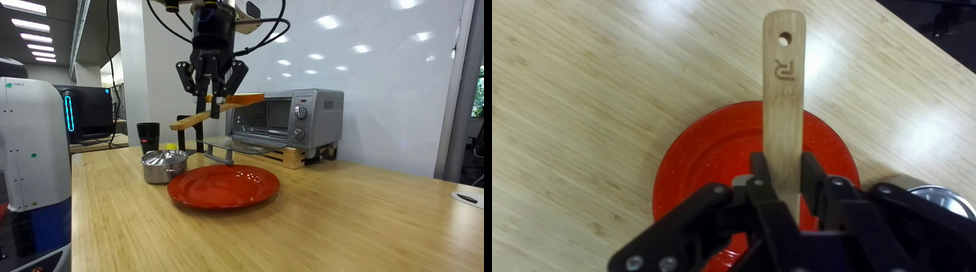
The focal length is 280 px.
- For this image, determine the depth of the spatula @ x=782, y=125. Answer in metres.
- 0.156 m
- From the camera, how far is the logo @ x=784, y=71? Answer in metres.
- 0.152 m
- how far away is the spot at pixel x=921, y=79 from the camera in this shot
Answer in metres.
- 0.346 m
